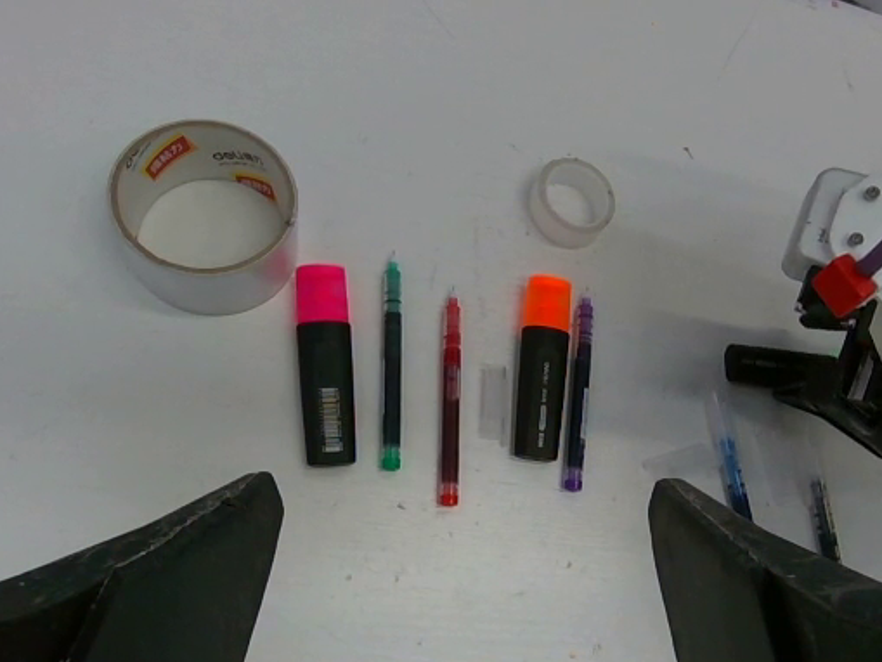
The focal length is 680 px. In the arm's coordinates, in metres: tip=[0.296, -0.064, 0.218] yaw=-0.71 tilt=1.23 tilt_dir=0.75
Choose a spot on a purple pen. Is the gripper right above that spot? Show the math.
Purple pen: pixel (581, 364)
Where the gripper would land: (357, 576)
Gap right in the image ≈ 0.116 m
Gap up in the image ≈ 0.120 m
Image right, in the arm's axes = (cos(yaw), sin(yaw)) = (cos(-0.71), sin(-0.71)) = (0.758, -0.652)
Image up, in the arm's axes = (-sin(yaw), cos(yaw)) = (0.652, 0.758)
Move = gap right × image right + gap up × image up = 0.116 × (0.758, -0.652) + 0.120 × (0.652, 0.758) = (0.166, 0.015) m
New position = tip + move = (0.296, -0.064) + (0.166, 0.015) = (0.462, -0.049) m
Distance to move = √(0.166² + 0.015²) = 0.167 m
Lined up (within 0.02 m)? 0.167 ≥ 0.02, so no
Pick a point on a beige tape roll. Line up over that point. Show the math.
Beige tape roll: pixel (170, 156)
Where the gripper would land: (357, 576)
Gap right in the image ≈ -0.110 m
Gap up in the image ≈ 0.198 m
Image right, in the arm's axes = (cos(yaw), sin(yaw)) = (cos(-0.71), sin(-0.71)) = (0.758, -0.652)
Image up, in the arm's axes = (-sin(yaw), cos(yaw)) = (0.652, 0.758)
Move = gap right × image right + gap up × image up = -0.110 × (0.758, -0.652) + 0.198 × (0.652, 0.758) = (0.046, 0.222) m
New position = tip + move = (0.296, -0.064) + (0.046, 0.222) = (0.342, 0.158) m
Distance to move = √(0.046² + 0.222²) = 0.227 m
Already lined up (within 0.02 m)? 0.227 ≥ 0.02, so no
